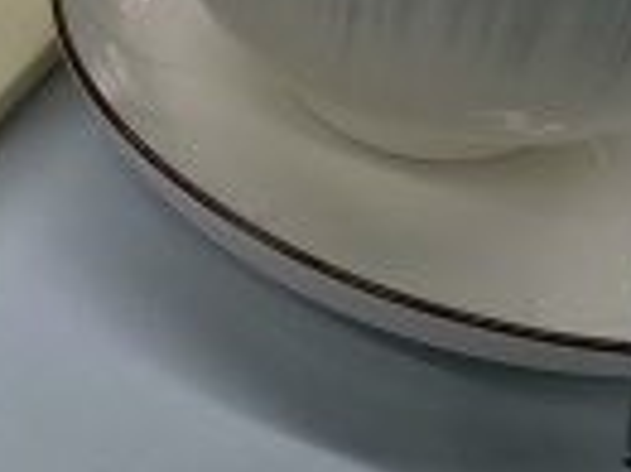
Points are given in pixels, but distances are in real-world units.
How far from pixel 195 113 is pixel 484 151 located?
0.178ft

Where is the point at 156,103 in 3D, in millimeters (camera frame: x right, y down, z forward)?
(-31, -25, 199)

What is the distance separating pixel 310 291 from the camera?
0.155 meters

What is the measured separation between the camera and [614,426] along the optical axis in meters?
0.174

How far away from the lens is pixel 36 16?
0.742 feet

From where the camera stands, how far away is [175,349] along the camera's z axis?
171 mm

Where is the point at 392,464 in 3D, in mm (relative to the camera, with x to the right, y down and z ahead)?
(11, 34, 162)

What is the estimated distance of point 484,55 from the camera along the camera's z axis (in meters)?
0.154

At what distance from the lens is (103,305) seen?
0.176m

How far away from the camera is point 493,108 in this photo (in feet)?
0.538

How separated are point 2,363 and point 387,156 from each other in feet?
0.276

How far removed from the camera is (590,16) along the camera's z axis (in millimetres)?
149

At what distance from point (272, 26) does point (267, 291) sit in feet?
0.149

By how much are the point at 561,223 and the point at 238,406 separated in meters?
0.072

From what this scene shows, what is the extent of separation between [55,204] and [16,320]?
2.8cm

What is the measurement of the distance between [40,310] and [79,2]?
60 millimetres

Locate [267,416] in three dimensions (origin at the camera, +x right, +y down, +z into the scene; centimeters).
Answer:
(-0.8, 2.8, 16.5)

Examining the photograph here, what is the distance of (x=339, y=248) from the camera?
0.613 feet
